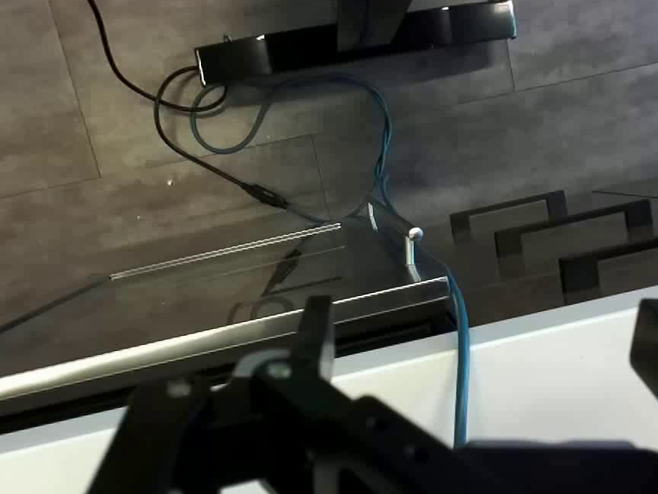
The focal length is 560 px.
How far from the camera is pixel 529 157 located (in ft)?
3.922

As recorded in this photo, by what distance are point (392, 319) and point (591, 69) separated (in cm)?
98.6

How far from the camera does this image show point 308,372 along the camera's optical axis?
115 mm

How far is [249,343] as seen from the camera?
45.4 centimetres

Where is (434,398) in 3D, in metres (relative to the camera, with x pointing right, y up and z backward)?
(0.079, -0.113, -0.413)

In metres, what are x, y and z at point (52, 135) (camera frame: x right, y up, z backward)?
(-0.574, 0.232, -1.230)

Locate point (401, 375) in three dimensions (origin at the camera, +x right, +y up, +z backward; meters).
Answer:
(0.054, -0.095, -0.410)

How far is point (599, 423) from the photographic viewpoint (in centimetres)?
41.5

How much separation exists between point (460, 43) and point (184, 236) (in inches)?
27.96

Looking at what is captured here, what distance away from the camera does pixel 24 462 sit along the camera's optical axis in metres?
0.427

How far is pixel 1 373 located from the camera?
511mm

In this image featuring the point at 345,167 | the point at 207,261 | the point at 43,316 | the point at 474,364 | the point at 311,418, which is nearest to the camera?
the point at 311,418

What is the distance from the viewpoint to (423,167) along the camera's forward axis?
1203mm

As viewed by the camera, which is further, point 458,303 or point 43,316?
point 43,316

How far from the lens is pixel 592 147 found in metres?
1.190

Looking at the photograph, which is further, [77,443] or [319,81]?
[319,81]

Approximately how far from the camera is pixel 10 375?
486 millimetres

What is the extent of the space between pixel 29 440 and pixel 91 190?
89.6 centimetres

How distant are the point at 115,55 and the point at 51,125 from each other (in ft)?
0.650

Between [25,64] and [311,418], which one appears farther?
[25,64]

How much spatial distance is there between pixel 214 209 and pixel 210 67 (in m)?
0.291

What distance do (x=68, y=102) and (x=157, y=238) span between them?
0.329 meters

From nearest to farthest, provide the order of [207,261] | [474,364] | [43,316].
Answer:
[474,364], [43,316], [207,261]
